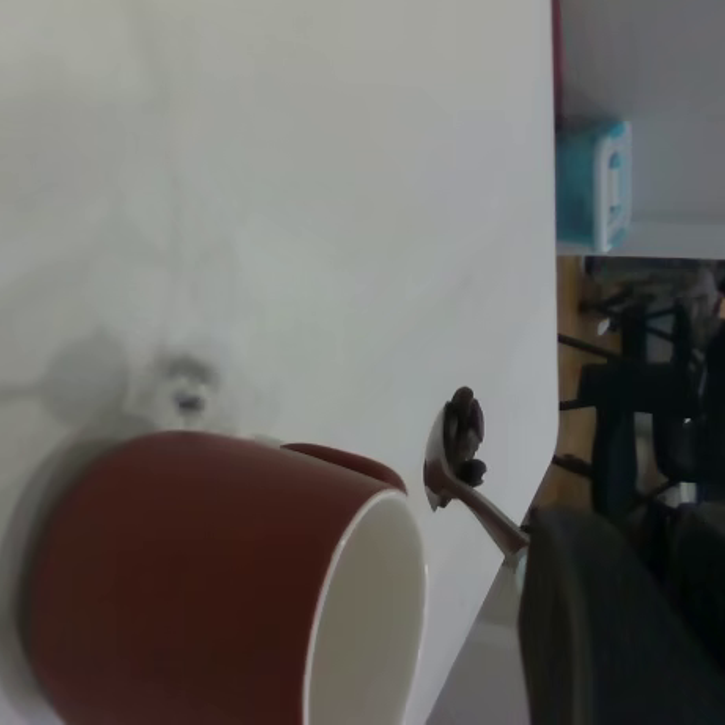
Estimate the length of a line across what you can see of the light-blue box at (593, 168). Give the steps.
Physical size ≈ 19.0 cm
Opposite edges: (593, 120), (593, 252)
Size in the image = 252 − 120 = 132 px
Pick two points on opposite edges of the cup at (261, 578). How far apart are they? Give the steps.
Physical size ≈ 11.1 cm
Opposite edges: (25, 578), (425, 578)
Size in the image = 425 − 25 = 400 px
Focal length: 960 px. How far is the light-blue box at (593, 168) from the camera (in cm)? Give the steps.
Distance from the camera = focal length × physical size ÷ size in the image = 960 × 19.0 ÷ 132 = 138.2 cm
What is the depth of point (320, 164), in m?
0.386
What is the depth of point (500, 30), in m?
0.563
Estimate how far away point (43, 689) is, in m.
0.257
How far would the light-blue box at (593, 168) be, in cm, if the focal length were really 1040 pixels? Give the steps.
Distance from the camera = focal length × physical size ÷ size in the image = 1040 × 19.0 ÷ 132 = 149.7 cm
